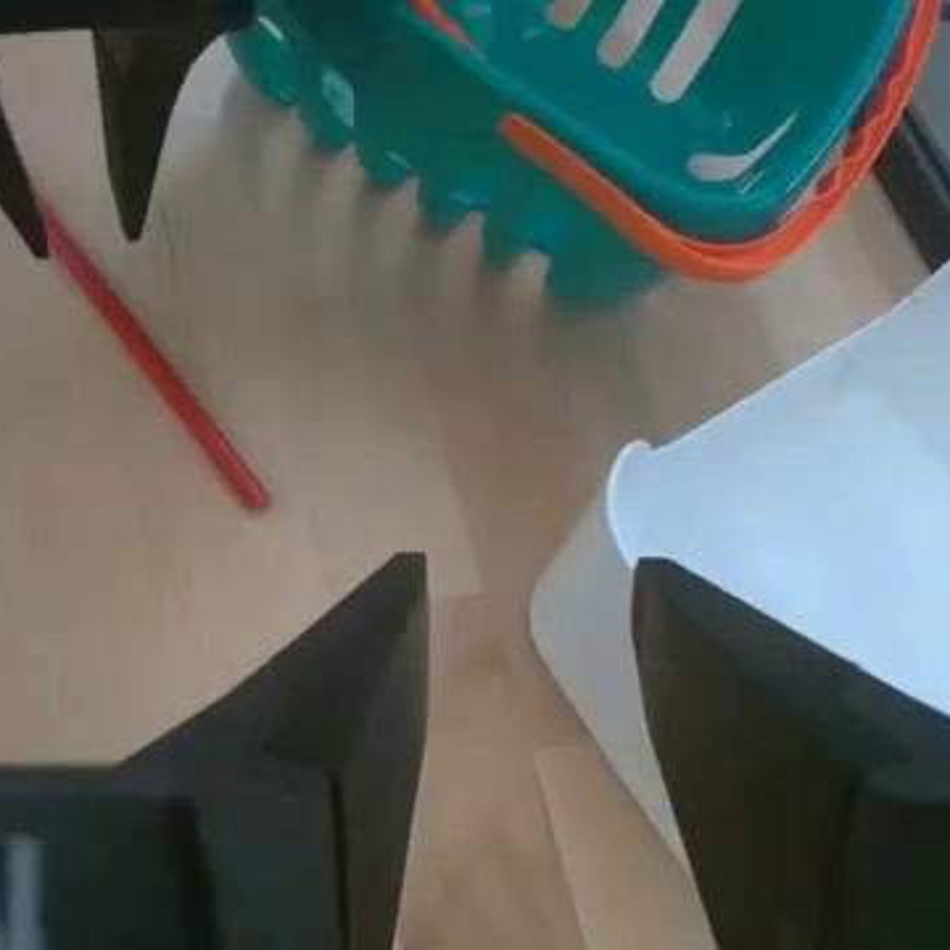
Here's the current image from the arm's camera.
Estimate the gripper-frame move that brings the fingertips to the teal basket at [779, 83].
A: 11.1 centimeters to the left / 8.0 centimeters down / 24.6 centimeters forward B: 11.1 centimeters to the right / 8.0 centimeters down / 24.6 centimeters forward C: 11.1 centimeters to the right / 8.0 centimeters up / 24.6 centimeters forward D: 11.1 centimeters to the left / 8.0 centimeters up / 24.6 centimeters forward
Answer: C
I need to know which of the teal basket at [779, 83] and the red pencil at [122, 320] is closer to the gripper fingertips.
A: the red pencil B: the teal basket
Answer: A
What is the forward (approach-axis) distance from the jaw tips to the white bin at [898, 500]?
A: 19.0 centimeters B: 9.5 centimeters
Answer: A
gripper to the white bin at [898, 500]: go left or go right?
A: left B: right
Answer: B
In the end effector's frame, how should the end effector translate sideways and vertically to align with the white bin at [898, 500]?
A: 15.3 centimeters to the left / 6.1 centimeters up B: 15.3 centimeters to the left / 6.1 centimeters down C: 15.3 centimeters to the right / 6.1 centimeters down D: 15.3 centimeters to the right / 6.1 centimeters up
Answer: C
